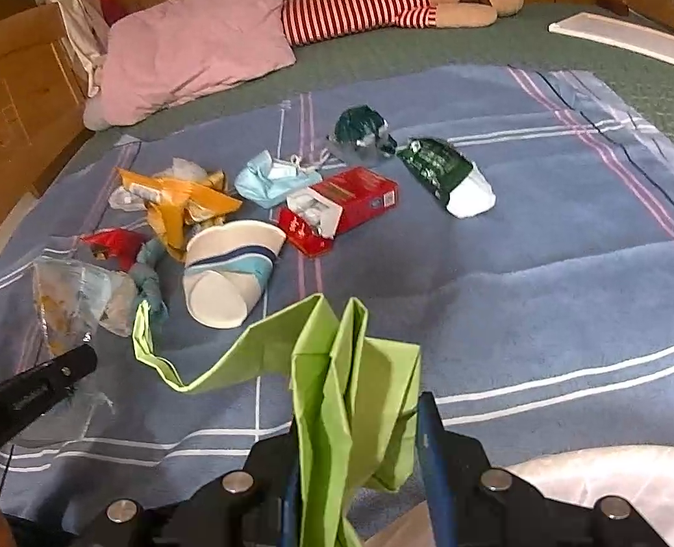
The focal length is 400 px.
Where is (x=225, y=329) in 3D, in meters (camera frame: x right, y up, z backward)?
(-0.088, -0.043, -0.305)

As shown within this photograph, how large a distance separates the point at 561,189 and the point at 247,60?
75.7 centimetres

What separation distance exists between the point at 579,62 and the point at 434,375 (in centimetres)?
72.3

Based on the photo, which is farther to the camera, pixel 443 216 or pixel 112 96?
pixel 112 96

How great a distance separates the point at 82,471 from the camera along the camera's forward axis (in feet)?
0.76

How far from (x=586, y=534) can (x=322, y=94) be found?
2.229 feet

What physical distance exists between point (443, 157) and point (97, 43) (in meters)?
1.25

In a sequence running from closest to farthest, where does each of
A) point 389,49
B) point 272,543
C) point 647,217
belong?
1. point 272,543
2. point 647,217
3. point 389,49

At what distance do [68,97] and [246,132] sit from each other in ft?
2.52

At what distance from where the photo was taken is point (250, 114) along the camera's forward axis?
641 millimetres

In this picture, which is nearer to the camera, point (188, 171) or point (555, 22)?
point (188, 171)

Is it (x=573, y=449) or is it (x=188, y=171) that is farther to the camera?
(x=188, y=171)

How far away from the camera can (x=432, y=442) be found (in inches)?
3.56

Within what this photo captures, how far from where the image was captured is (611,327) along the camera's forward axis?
22.5 cm

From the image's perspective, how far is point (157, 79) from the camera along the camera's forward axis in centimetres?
80.7

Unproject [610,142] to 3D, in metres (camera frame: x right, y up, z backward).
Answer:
(0.317, 0.164, -0.374)

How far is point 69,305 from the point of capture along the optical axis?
0.23 m

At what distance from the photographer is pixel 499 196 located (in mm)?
343

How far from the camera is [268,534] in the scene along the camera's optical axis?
0.211ft

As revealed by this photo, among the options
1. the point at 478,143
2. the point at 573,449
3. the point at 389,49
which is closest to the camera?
the point at 573,449

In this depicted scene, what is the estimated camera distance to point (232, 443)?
0.23 metres

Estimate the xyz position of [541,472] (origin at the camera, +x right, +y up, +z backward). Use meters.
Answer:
(0.091, -0.088, -0.145)

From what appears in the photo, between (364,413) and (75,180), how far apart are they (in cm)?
80.6
